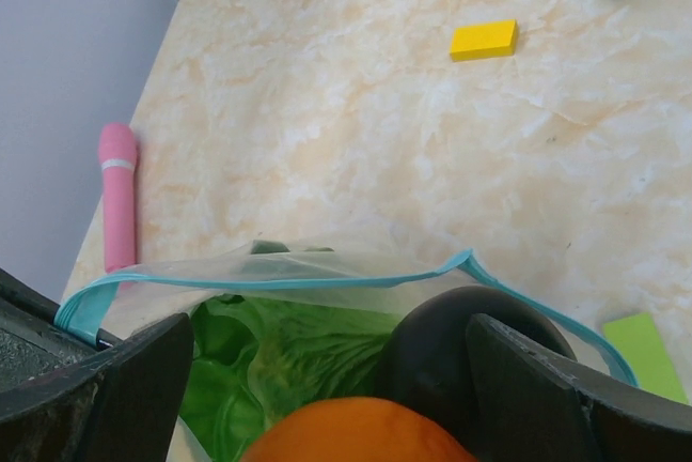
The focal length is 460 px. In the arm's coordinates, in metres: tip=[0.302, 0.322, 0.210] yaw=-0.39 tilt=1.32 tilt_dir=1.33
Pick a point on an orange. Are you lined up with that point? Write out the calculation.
Orange: at (355, 457)
Going straight down, the gripper lands at: (483, 393)
Error right in the picture ≈ 0.019 m (as if seen from straight overhead; perspective puts the point's pixel left of the landing spot)
Error up in the picture ≈ -0.040 m
Picture right, in the arm's axes = (cos(yaw), sin(yaw)) = (cos(-0.39), sin(-0.39)) = (0.925, -0.380)
Picture up, in the arm's axes = (-sin(yaw), cos(yaw)) = (0.380, 0.925)
Move = error right × picture right + error up × picture up = 0.019 × (0.925, -0.380) + (-0.040) × (0.380, 0.925) = (0.002, -0.044) m
Goal = tip + move = (0.302, 0.322) + (0.002, -0.044) = (0.304, 0.278) m
Length of the move = √(0.002² + (-0.044)²) = 0.044 m
Lined up (within 0.02 m)? 0.044 ≥ 0.02, so no
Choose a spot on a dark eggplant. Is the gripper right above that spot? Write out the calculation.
Dark eggplant: at (424, 374)
Going straight down, the gripper lands at: (483, 393)
Error right in the picture ≈ 0.024 m (as if seen from straight overhead; perspective puts the point's pixel left of the landing spot)
Error up in the picture ≈ -0.015 m (as if seen from straight overhead; perspective puts the point's pixel above the landing spot)
Picture right, in the arm's axes = (cos(yaw), sin(yaw)) = (cos(-0.39), sin(-0.39)) = (0.925, -0.380)
Picture up, in the arm's axes = (-sin(yaw), cos(yaw)) = (0.380, 0.925)
Move = error right × picture right + error up × picture up = 0.024 × (0.925, -0.380) + (-0.015) × (0.380, 0.925) = (0.017, -0.023) m
Goal = tip + move = (0.302, 0.322) + (0.017, -0.023) = (0.319, 0.299) m
Length of the move = √(0.017² + (-0.023)²) = 0.029 m
Lined up (within 0.02 m)? 0.029 ≥ 0.02, so no
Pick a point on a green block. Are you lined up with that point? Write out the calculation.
Green block: at (631, 332)
Going straight down, the gripper lands at: (483, 393)
Error right in the picture ≈ 0.090 m
Error up in the picture ≈ 0.025 m
Picture right, in the arm's axes = (cos(yaw), sin(yaw)) = (cos(-0.39), sin(-0.39)) = (0.925, -0.380)
Picture up, in the arm's axes = (-sin(yaw), cos(yaw)) = (0.380, 0.925)
Move = error right × picture right + error up × picture up = 0.090 × (0.925, -0.380) + 0.025 × (0.380, 0.925) = (0.093, -0.011) m
Goal = tip + move = (0.302, 0.322) + (0.093, -0.011) = (0.395, 0.311) m
Length of the move = √(0.093² + (-0.011)²) = 0.094 m
Lined up (within 0.02 m)? 0.094 ≥ 0.02, so no
